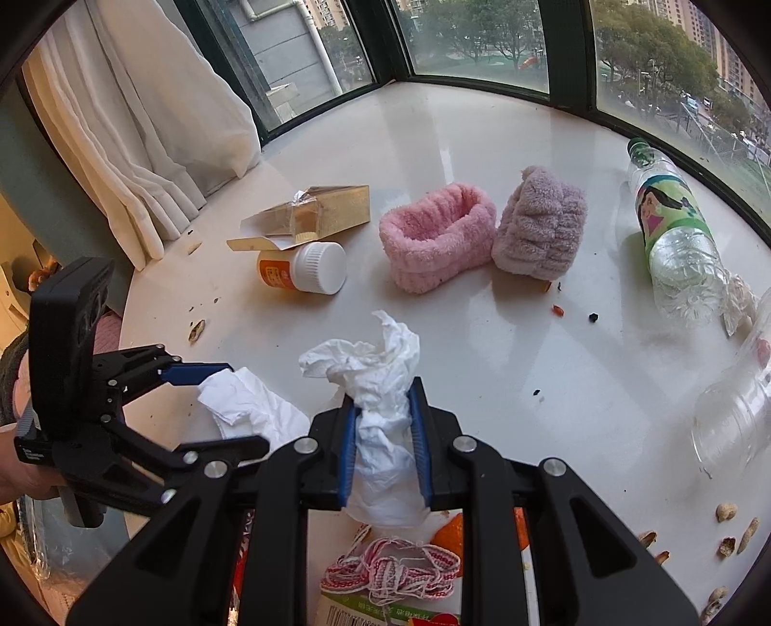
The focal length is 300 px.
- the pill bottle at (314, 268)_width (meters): 0.034
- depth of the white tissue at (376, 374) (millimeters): 101
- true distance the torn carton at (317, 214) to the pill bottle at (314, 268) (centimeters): 4.4
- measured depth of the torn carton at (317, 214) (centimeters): 21.2
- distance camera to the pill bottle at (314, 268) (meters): 0.206
